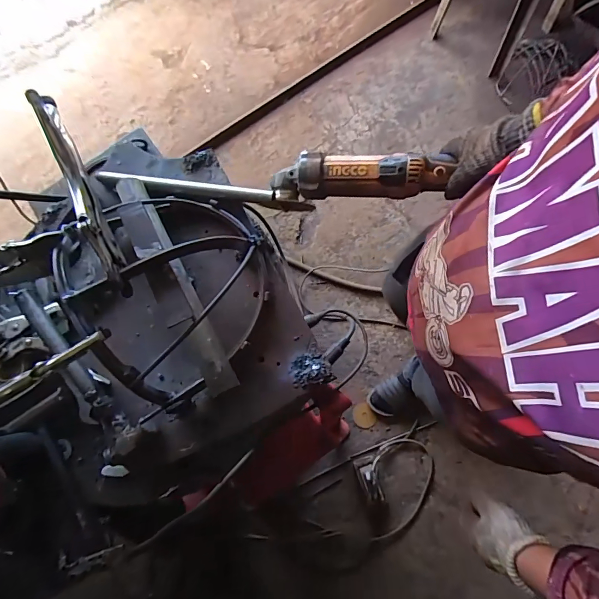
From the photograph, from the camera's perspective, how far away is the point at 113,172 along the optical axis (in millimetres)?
510

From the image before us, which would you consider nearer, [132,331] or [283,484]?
[132,331]

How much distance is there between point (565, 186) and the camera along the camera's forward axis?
0.216 metres

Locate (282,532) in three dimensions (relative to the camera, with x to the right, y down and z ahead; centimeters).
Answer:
(-5.2, 70.9, 115.4)

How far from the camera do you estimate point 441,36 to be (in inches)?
57.81

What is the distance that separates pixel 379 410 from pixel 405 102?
3.689ft

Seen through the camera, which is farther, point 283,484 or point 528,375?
point 283,484

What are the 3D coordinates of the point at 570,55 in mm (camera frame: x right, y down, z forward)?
(946, -849, 1320)

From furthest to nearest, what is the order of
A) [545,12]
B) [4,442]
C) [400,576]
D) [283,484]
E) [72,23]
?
1. [72,23]
2. [545,12]
3. [400,576]
4. [283,484]
5. [4,442]

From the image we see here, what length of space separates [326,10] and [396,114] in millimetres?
604

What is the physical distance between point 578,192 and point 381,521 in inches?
46.07

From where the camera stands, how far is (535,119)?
1.492 ft

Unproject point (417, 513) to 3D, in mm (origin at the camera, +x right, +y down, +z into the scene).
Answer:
(351, 639, 1129)

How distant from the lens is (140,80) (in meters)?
1.630

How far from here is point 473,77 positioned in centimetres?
140.9

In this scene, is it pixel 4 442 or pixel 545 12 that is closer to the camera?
pixel 4 442

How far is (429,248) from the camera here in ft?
1.088

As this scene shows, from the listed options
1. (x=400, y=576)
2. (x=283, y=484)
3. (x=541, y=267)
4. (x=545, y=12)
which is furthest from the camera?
(x=545, y=12)

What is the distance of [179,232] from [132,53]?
1802mm

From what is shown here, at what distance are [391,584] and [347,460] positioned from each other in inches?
13.90

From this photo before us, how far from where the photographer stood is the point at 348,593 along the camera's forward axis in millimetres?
1097

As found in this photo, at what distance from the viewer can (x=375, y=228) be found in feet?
4.372

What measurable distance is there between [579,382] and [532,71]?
157.7cm
